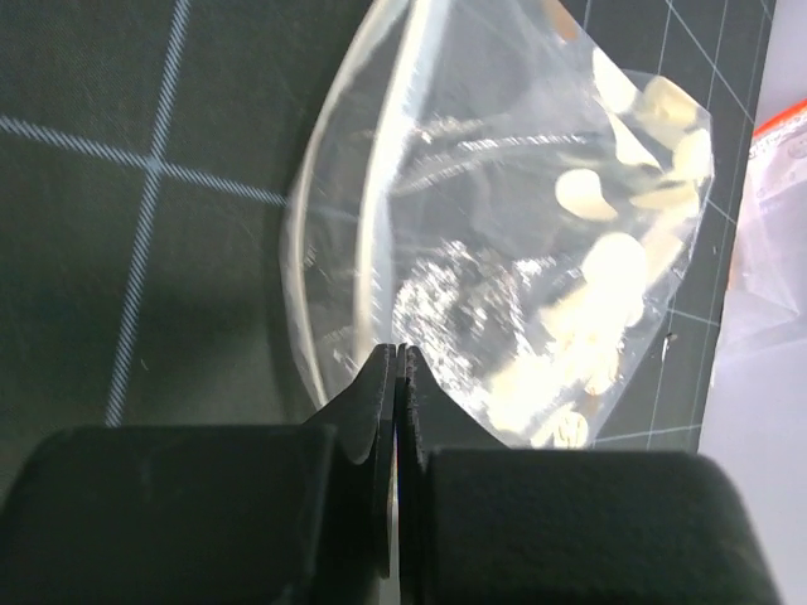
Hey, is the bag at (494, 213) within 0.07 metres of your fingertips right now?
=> no
